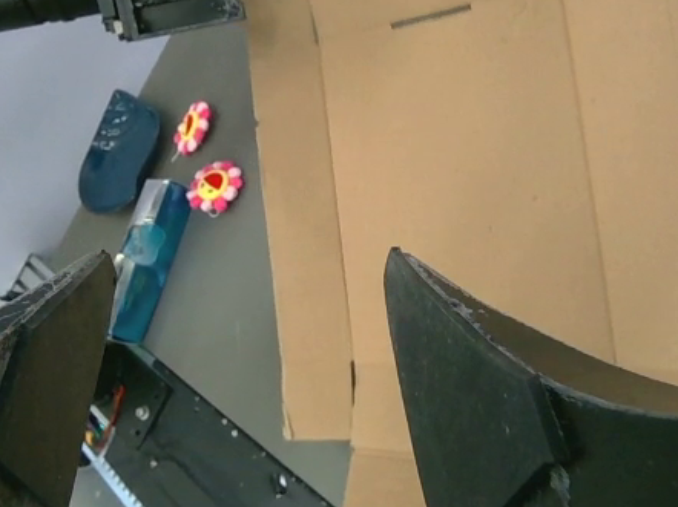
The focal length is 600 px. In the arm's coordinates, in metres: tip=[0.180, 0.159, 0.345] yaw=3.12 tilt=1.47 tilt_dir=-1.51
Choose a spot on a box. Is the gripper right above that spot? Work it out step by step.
Box: at (503, 88)
Going straight down, the gripper lands at: (580, 442)
Gap right in the image ~ 0.027 m (measured parallel to the ground, though from here the point appears left of the landing spot)
Gap up in the image ~ 0.215 m
Image right, in the arm's axes = (cos(yaw), sin(yaw)) = (cos(3.12), sin(3.12)) = (-1.000, 0.022)
Image up, in the arm's axes = (-sin(yaw), cos(yaw)) = (-0.022, -1.000)
Move = gap right * image right + gap up * image up = 0.027 * (-1.000, 0.022) + 0.215 * (-0.022, -1.000) = (-0.032, -0.214) m
New position = tip + move = (0.180, 0.159) + (-0.032, -0.214) = (0.148, -0.055) m
Distance to move = sqrt((-0.032)**2 + (-0.214)**2) = 0.216 m
Lined up (within 0.02 m)? 0.216 >= 0.02, so no
